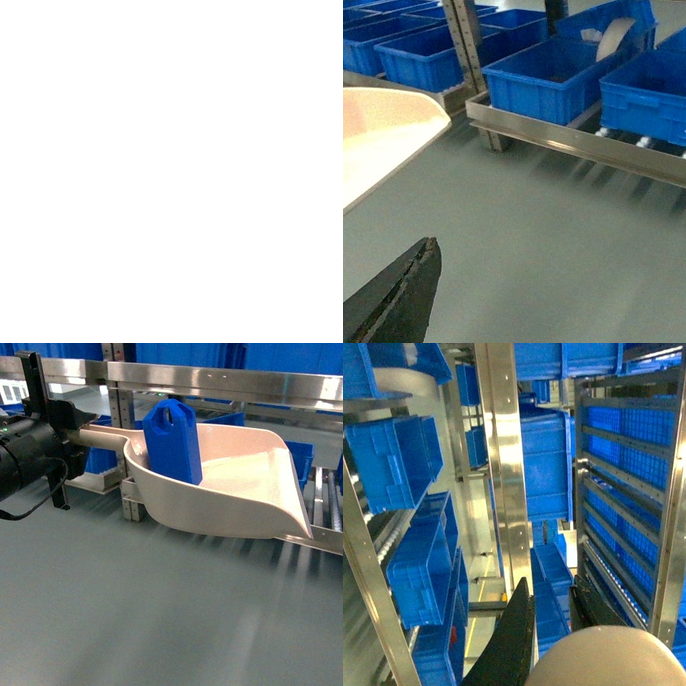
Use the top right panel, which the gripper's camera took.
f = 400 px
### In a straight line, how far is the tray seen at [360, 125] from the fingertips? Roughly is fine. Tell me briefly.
Around 14 inches, I'd say.

